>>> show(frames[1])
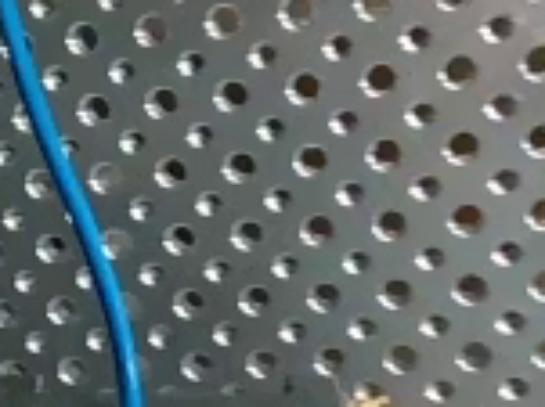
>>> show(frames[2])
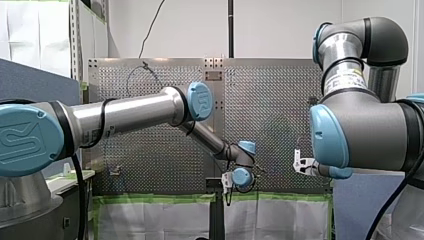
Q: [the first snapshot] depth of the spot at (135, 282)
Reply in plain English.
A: 32.2 cm, roughly.
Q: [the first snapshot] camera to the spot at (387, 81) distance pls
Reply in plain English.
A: The depth is 30.4 cm.
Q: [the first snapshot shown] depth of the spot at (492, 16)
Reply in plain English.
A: Roughly 29.3 cm from the viewpoint.
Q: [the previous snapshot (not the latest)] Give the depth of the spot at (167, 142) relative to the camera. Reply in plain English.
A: Maybe 31.0 cm.
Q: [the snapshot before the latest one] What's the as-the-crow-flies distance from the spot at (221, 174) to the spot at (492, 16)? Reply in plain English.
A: I'd say 8.2 cm.
